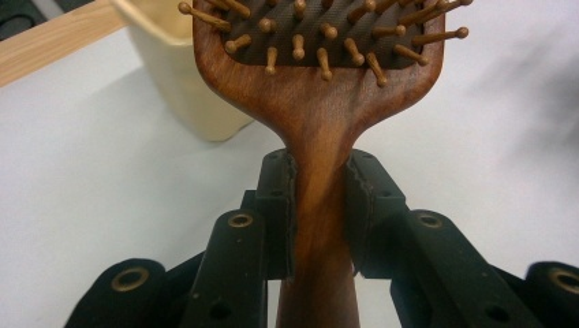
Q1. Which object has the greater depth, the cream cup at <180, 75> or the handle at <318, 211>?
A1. cream cup

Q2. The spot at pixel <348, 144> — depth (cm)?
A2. 9

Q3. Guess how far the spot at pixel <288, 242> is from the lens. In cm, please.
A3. 8

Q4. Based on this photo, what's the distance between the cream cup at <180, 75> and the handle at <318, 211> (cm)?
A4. 14

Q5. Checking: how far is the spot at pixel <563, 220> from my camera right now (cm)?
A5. 24

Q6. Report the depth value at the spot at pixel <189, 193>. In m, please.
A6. 0.24

